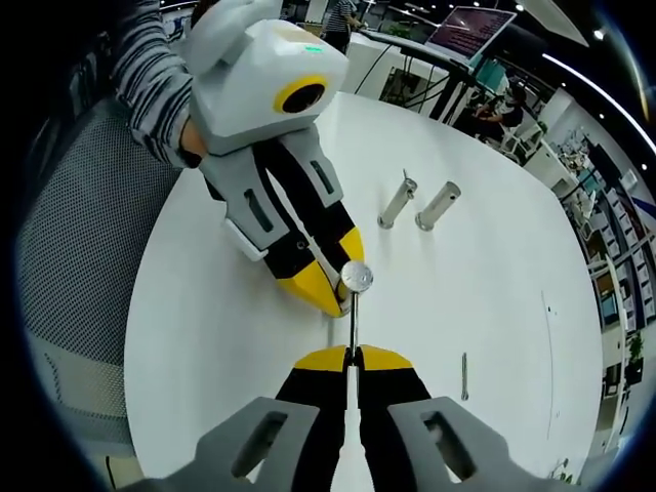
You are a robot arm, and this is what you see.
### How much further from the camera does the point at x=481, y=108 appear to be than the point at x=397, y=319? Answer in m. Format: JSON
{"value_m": 1.278}

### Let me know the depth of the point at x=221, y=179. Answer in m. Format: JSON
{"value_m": 0.097}

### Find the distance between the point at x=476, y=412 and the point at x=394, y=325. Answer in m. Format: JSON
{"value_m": 0.146}

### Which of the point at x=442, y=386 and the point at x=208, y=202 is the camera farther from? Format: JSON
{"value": "point at x=208, y=202"}

